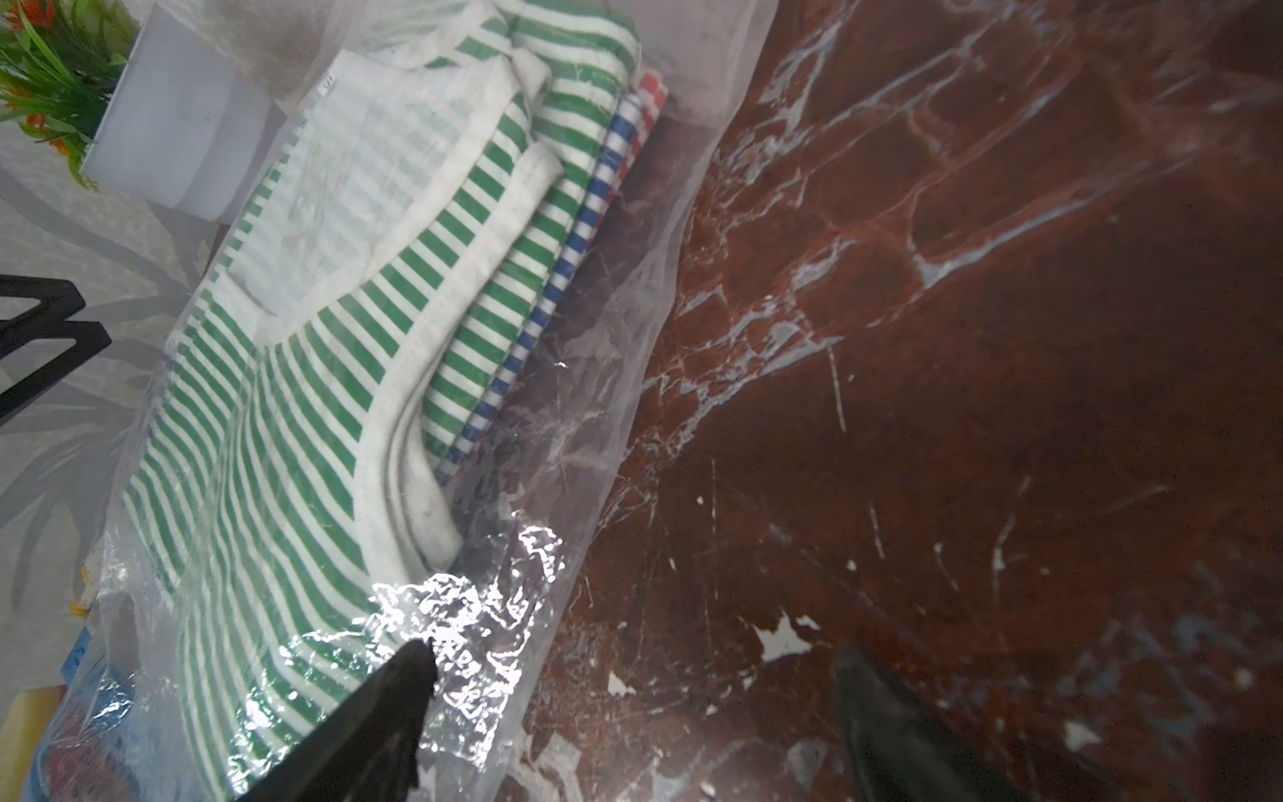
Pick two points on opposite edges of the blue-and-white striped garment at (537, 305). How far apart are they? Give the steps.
Real span ≈ 14.3 cm
Opposite edges: (451, 479), (641, 100)
Span in the image = √((641 − 451)² + (479 − 100)²) = 424 px
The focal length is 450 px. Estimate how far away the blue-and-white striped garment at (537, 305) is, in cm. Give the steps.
Depth = focal length × real span / span in the image = 450 × 14.3 / 424 = 15.2 cm
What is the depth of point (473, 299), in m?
0.157
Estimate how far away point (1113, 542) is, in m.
0.083
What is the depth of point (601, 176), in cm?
15.7
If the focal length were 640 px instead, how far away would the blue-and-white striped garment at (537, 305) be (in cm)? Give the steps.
Depth = focal length × real span / span in the image = 640 × 14.3 / 424 = 21.6 cm
